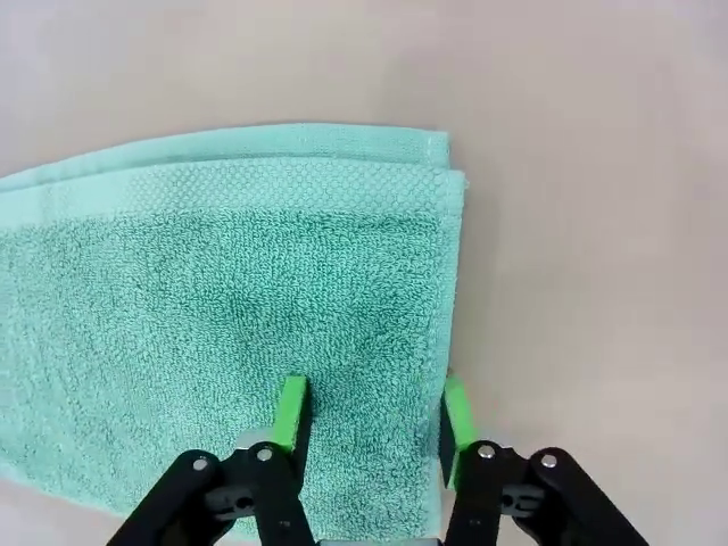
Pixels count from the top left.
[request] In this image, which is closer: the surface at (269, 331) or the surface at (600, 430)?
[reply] the surface at (269, 331)
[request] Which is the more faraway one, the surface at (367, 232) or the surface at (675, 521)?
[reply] the surface at (675, 521)
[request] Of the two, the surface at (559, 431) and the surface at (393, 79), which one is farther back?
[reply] the surface at (559, 431)
